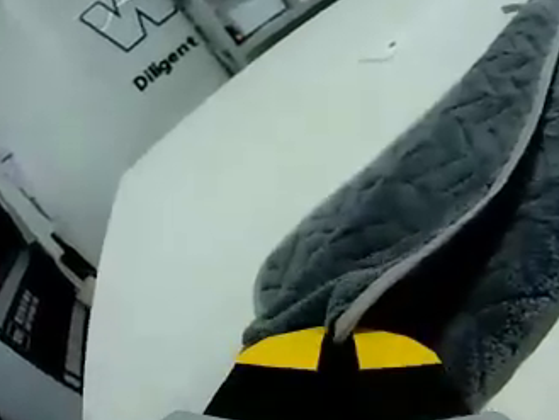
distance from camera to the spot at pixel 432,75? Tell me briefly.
Around 10.9 inches.
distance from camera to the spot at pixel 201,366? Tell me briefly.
Around 8.3 inches.
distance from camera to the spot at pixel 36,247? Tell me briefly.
Around 76.6 inches.
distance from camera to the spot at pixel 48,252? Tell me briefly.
Around 75.0 inches.
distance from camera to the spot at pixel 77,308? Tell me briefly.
Around 83.1 inches.
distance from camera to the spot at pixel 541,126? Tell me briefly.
Around 5.8 inches.
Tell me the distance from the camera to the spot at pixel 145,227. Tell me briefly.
The depth is 18.4 inches.
